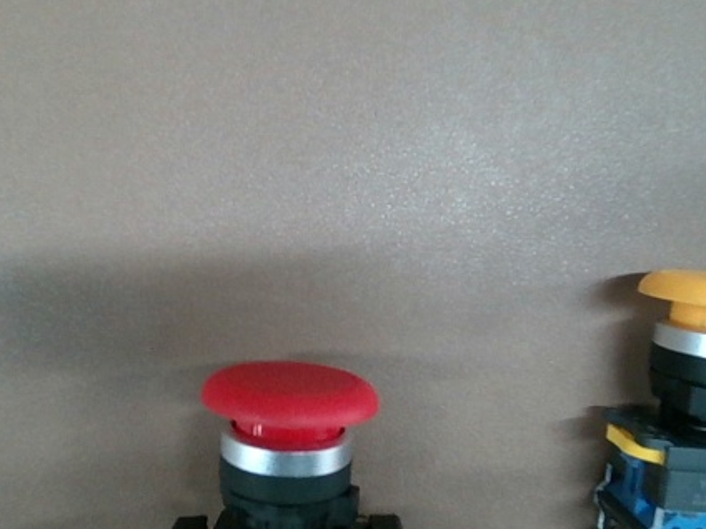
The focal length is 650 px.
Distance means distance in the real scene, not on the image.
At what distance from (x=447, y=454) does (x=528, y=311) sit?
1.68 inches

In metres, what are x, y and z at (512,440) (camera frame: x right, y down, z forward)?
(0.042, 0.046, 0.167)

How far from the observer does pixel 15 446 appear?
0.521 feet

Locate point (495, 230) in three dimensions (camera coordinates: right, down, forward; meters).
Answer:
(0.036, -0.008, 0.165)

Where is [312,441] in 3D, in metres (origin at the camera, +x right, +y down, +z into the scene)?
(-0.009, 0.037, 0.133)

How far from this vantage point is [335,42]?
0.162m

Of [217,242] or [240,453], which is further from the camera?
[217,242]

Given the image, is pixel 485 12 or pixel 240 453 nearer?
pixel 240 453

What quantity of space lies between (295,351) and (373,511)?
0.155 ft

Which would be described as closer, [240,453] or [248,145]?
[240,453]

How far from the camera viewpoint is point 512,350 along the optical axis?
166 mm

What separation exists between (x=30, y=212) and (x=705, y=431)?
6.59 inches

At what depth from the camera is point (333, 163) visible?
6.40 inches

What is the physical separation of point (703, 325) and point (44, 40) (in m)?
0.168

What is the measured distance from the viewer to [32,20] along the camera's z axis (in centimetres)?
15.7

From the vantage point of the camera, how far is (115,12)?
0.519ft

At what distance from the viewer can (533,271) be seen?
0.166 metres

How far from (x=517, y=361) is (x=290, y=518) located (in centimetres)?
7.2

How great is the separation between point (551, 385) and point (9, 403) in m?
0.140

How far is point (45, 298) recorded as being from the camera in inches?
6.24

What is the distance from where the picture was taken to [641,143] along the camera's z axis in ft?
0.549
